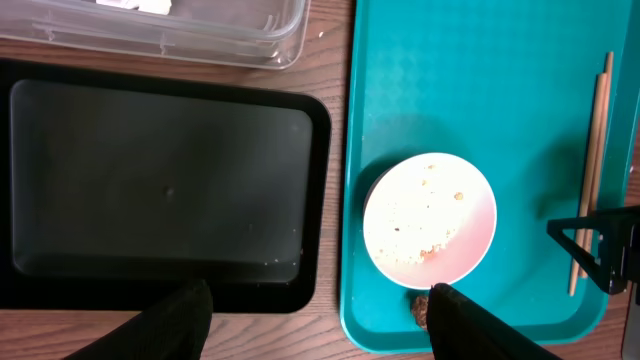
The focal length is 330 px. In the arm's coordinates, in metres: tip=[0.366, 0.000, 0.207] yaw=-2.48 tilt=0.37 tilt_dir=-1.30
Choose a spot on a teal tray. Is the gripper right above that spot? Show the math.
Teal tray: pixel (474, 71)
Where the gripper would land: (286, 191)
Error right in the image ≈ 0.181 m
Error up in the image ≈ 0.117 m
Image right, in the arm's axes = (cos(yaw), sin(yaw)) = (cos(-2.48), sin(-2.48)) = (-0.789, -0.614)
Image up, in the arm's axes = (-sin(yaw), cos(yaw)) = (0.614, -0.789)
Move = error right × image right + error up × image up = 0.181 × (-0.789, -0.614) + 0.117 × (0.614, -0.789) = (-0.071, -0.203) m
Goal = tip + move = (0.366, 0.000) + (-0.071, -0.203) = (0.295, -0.203) m
Distance to move = √((-0.071)² + (-0.203)²) = 0.215 m
Lined up (within 0.02 m)? 0.215 ≥ 0.02, so no
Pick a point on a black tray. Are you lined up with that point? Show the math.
Black tray: pixel (167, 169)
Where the gripper would land: (286, 191)
Error right in the image ≈ -0.104 m
Error up in the image ≈ 0.020 m
Image right, in the arm's axes = (cos(yaw), sin(yaw)) = (cos(-2.48), sin(-2.48)) = (-0.789, -0.614)
Image up, in the arm's axes = (-sin(yaw), cos(yaw)) = (0.614, -0.789)
Move = error right × image right + error up × image up = -0.104 × (-0.789, -0.614) + 0.020 × (0.614, -0.789) = (0.094, 0.048) m
Goal = tip + move = (0.366, 0.000) + (0.094, 0.048) = (0.460, 0.048) m
Distance to move = √(0.094² + 0.048²) = 0.106 m
Lined up (within 0.02 m)? 0.106 ≥ 0.02, so no
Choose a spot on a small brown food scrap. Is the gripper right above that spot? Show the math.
Small brown food scrap: pixel (418, 306)
Where the gripper would land: (286, 191)
Error right in the image ≈ 0.130 m
Error up in the image ≈ -0.115 m
Image right, in the arm's axes = (cos(yaw), sin(yaw)) = (cos(-2.48), sin(-2.48)) = (-0.789, -0.614)
Image up, in the arm's axes = (-sin(yaw), cos(yaw)) = (0.614, -0.789)
Move = error right × image right + error up × image up = 0.130 × (-0.789, -0.614) + (-0.115) × (0.614, -0.789) = (-0.173, 0.011) m
Goal = tip + move = (0.366, 0.000) + (-0.173, 0.011) = (0.193, 0.011) m
Distance to move = √((-0.173)² + 0.011²) = 0.173 m
Lined up (within 0.02 m)? 0.173 ≥ 0.02, so no
